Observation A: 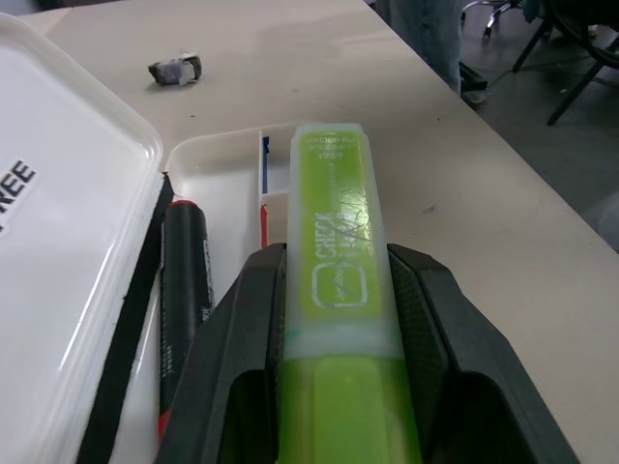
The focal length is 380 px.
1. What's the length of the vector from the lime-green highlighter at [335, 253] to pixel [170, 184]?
about 0.12 m
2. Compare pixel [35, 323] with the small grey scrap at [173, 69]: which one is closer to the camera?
pixel [35, 323]
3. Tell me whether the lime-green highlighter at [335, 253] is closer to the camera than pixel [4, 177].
yes
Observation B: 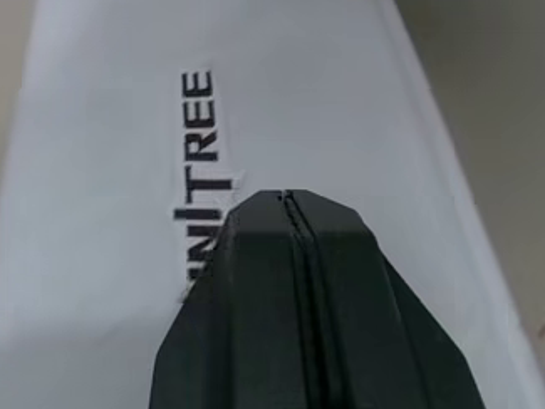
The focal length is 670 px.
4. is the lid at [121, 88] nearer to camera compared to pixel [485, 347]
no
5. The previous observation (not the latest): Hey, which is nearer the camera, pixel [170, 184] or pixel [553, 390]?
pixel [553, 390]
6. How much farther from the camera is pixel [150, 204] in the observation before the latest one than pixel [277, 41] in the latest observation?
0.04 m
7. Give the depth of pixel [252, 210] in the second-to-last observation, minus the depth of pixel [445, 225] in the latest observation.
0.08 m
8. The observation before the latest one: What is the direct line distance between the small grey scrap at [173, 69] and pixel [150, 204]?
about 0.17 m
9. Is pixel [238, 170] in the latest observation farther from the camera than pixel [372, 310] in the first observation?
yes
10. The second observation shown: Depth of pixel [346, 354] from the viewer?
about 0.06 m
